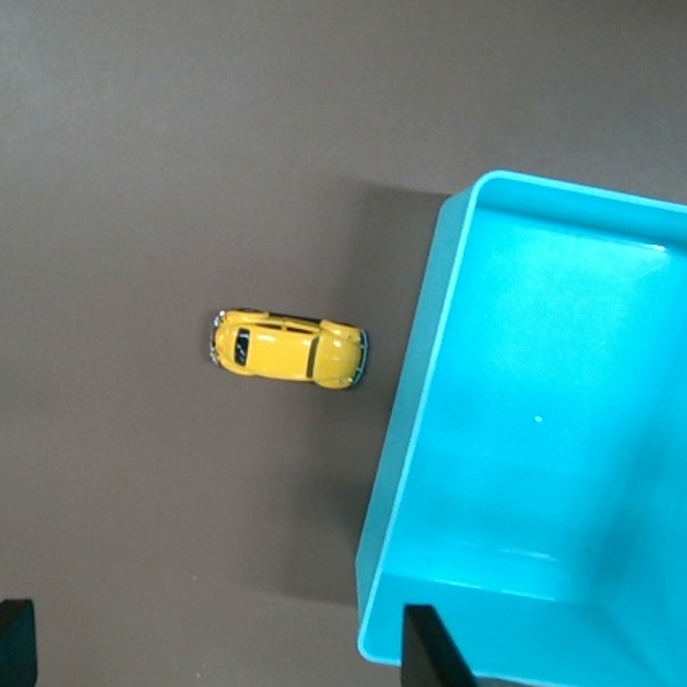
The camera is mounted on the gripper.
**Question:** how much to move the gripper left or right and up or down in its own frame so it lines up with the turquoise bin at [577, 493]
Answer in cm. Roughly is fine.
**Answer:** right by 26, then down by 6

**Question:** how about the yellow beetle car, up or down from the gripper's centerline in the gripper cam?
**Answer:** up

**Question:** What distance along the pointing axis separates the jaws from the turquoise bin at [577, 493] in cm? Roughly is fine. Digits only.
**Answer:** 32

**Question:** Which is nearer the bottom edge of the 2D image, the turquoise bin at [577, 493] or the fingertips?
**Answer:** the fingertips

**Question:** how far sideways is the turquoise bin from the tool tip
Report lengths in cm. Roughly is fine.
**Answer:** right by 26

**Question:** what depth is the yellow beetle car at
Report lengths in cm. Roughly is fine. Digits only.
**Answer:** 43

